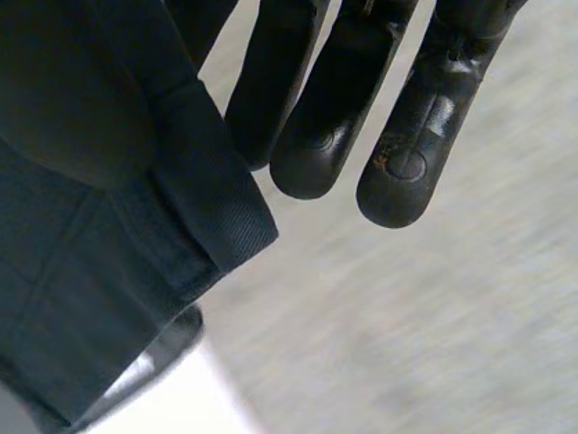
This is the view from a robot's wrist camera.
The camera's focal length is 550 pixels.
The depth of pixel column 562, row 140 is 569 mm.
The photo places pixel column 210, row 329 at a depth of 615 mm.
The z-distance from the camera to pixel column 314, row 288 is 601 mm.
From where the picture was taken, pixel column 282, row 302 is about 605 mm away.
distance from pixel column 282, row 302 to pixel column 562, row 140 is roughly 326 mm
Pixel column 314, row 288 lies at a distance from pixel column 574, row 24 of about 370 mm.
